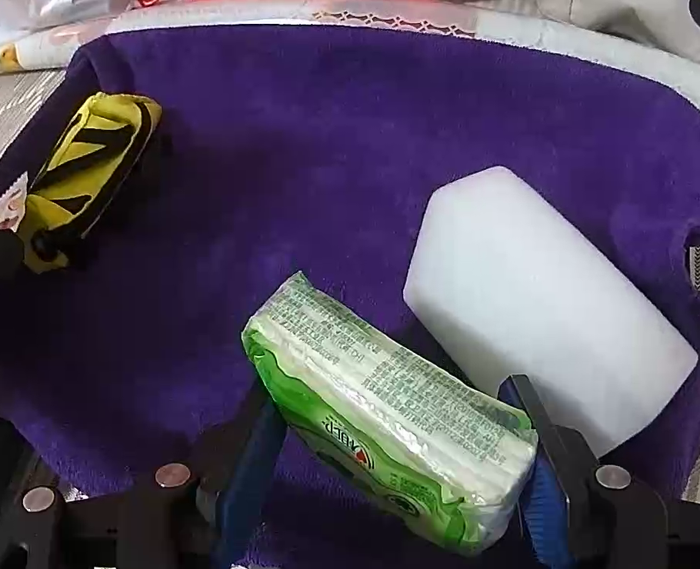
From the viewpoint of this shot, is the towel near [345, 141] under 20 inches away? (yes/no)
yes
From the viewpoint of this shot, is the white sponge block near [537, 301] under 8 inches away? (yes/no)
yes
From the viewpoint of this shot, is the surface at [531, 367] under 6 inches away? (yes/no)
yes
From the viewpoint of this shot, is the green tissue pack near [383, 409] under 5 inches away? (yes/no)
yes
